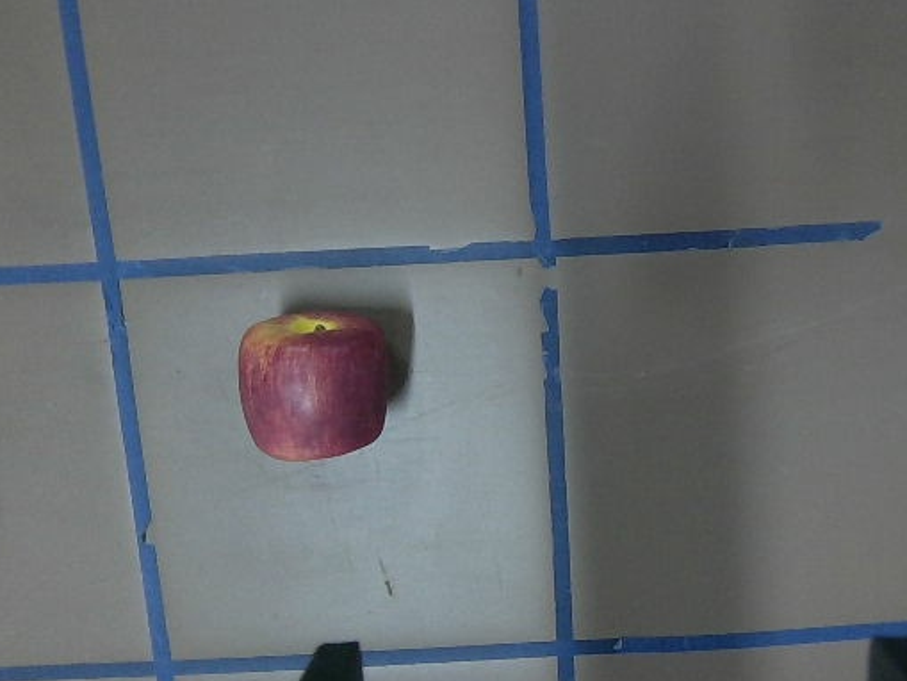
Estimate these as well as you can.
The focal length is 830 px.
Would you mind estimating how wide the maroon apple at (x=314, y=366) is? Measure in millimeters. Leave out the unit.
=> 71
